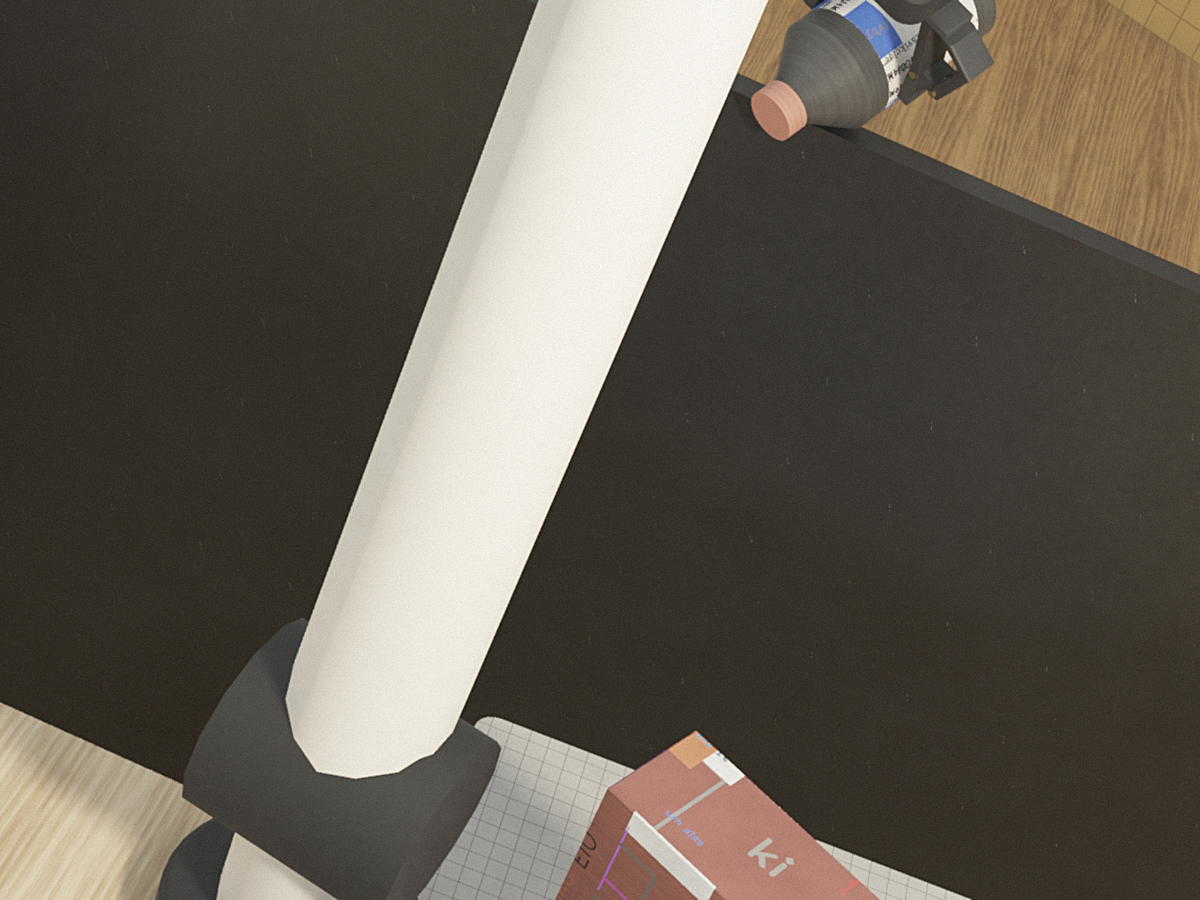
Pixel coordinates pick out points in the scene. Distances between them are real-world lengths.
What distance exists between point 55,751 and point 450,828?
0.843 feet

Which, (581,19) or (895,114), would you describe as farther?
(895,114)

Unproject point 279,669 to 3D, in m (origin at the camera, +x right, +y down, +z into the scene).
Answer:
(-0.148, 0.101, 1.124)

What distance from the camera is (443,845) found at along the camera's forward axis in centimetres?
116.8

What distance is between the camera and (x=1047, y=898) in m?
1.631

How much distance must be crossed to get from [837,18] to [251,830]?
0.536m

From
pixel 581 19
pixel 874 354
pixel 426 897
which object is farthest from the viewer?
pixel 874 354

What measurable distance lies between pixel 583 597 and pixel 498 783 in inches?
9.61

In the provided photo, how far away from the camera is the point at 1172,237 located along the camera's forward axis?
3442mm

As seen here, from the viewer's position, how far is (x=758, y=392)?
1.462m

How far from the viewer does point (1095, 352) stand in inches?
54.38

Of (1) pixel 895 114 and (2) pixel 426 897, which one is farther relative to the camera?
(1) pixel 895 114

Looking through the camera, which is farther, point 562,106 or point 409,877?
point 409,877

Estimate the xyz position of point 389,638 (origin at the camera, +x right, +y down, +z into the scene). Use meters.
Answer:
(-0.091, 0.082, 1.056)

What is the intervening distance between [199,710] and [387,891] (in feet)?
2.235

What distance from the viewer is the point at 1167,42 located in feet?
12.774

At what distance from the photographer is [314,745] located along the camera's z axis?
1.103 metres

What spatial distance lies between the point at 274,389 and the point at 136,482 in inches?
5.71

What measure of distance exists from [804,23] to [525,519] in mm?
418

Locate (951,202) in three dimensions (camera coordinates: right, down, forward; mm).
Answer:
(195, -137, 1352)

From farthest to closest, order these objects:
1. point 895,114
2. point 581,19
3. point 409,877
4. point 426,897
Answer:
point 895,114, point 426,897, point 409,877, point 581,19

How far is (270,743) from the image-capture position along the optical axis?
111.2 cm

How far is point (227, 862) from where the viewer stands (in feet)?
3.942
